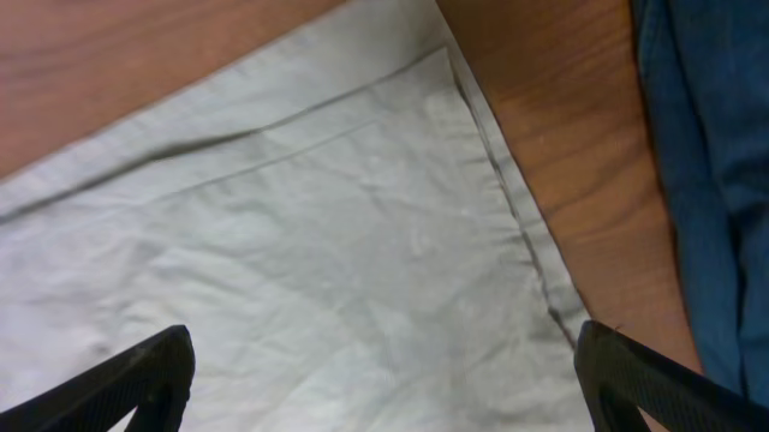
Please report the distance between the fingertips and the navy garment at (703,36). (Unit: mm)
203 mm
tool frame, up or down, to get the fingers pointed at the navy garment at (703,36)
up
